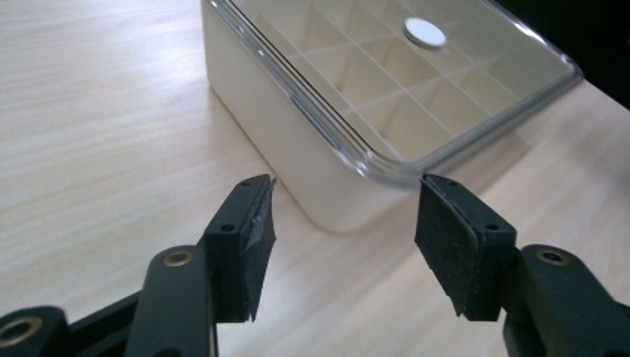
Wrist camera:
Of the two, the spot at (278, 286) and the spot at (39, 33), the farther is the spot at (39, 33).
In this image, the depth of the spot at (495, 130) is roughly 8.1 in.
Of the spot at (106, 156) and the spot at (517, 301), nearest the camera position is the spot at (517, 301).
The depth of the spot at (378, 217) is 9.4 in.
The z-distance from the camera to the spot at (2, 210) is 7.0 in.
From the spot at (495, 130) to the spot at (2, 210) it is 11.6 in.
